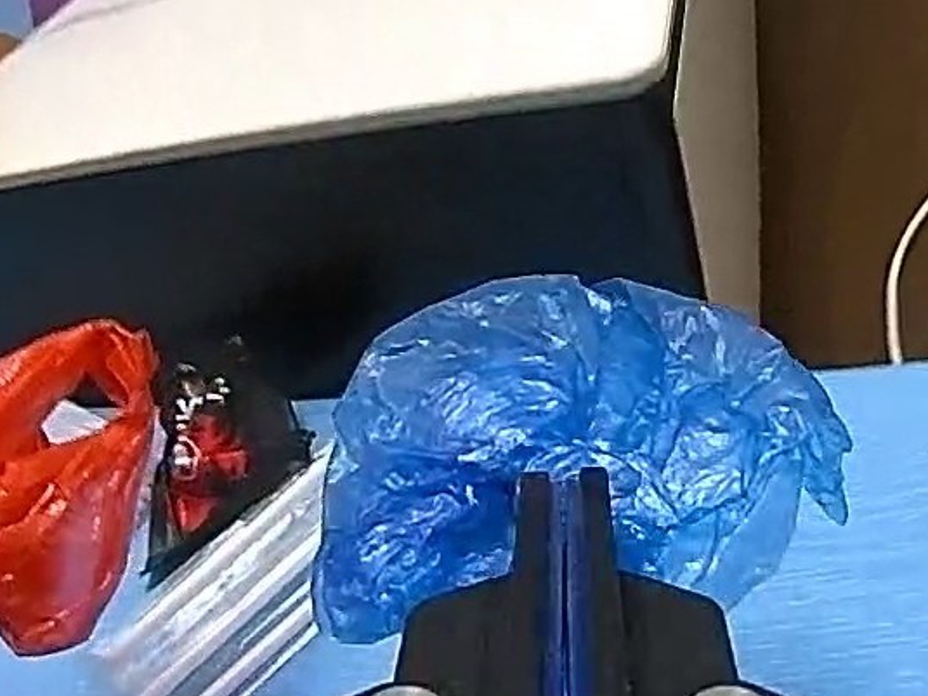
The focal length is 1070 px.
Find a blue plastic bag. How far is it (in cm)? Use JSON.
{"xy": [526, 374], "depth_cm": 15.1}
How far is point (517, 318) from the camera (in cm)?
16.1
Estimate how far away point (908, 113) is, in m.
0.99
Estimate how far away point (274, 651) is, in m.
0.26
